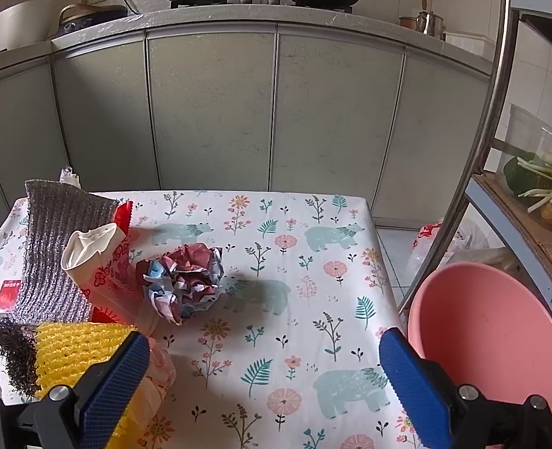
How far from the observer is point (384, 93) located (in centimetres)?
81.3

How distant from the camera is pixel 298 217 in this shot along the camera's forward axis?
33.5 centimetres

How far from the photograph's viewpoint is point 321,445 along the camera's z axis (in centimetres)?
14.4

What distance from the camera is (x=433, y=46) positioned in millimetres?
693

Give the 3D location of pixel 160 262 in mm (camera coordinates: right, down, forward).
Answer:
(-82, 26, 194)

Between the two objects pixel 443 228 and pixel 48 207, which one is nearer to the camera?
pixel 48 207

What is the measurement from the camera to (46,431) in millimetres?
39

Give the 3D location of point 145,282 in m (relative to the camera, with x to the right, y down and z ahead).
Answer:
(-0.095, 0.041, 0.193)

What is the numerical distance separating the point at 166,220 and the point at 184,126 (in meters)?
0.661

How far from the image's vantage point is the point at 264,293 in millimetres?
249

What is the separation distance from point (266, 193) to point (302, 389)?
0.237 m

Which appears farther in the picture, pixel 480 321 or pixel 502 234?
pixel 502 234

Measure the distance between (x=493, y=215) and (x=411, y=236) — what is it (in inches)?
29.47

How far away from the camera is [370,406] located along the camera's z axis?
16.6 cm

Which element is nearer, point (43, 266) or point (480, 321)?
point (43, 266)

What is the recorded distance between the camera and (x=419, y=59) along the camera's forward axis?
28.84 inches

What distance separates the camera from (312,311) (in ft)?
0.773

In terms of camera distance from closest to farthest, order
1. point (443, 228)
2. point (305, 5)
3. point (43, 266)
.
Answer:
1. point (43, 266)
2. point (443, 228)
3. point (305, 5)

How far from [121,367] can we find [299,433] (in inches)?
5.24

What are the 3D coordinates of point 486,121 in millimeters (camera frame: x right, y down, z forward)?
(386, -198, 404)

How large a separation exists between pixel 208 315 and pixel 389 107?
2.874 feet

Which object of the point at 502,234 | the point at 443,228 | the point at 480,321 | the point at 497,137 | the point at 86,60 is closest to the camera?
the point at 480,321

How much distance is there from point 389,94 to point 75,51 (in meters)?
1.042
